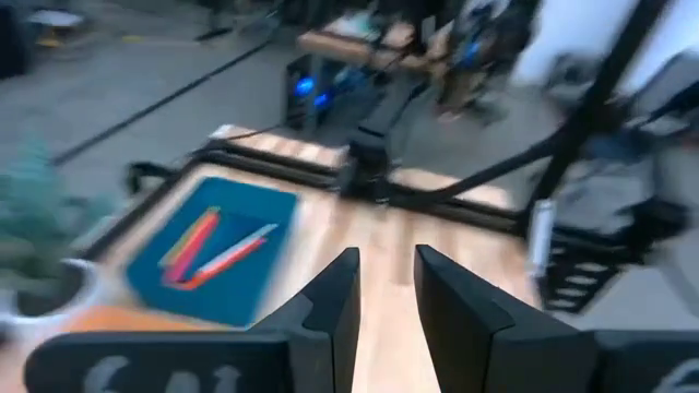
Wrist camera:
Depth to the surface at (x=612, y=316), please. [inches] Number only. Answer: 71.1
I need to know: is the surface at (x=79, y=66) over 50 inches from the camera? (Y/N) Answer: Y
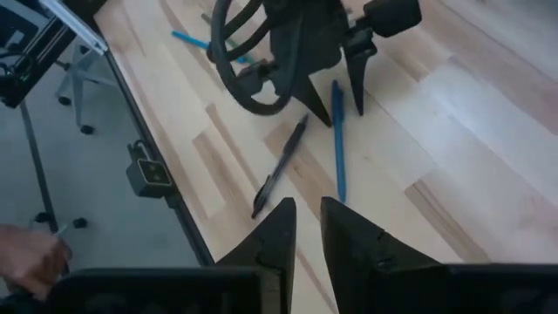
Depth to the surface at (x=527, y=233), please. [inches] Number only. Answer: 9.6
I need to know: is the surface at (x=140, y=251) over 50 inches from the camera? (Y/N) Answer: Y
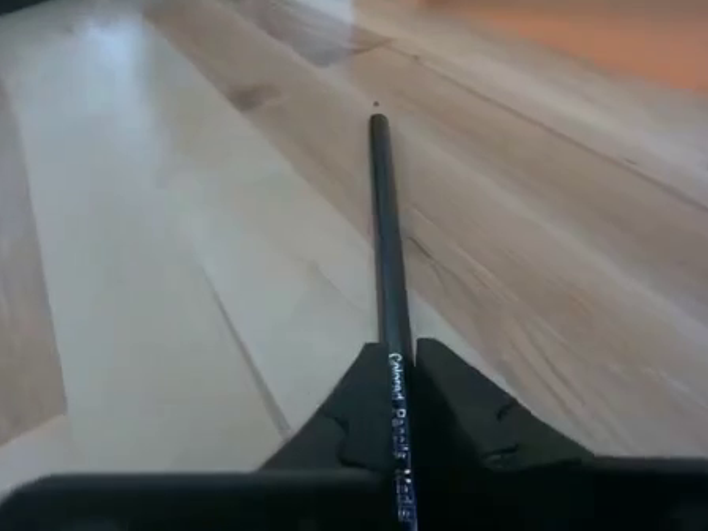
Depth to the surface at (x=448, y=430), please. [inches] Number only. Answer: 2.8
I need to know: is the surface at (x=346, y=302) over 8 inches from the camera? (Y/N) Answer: N
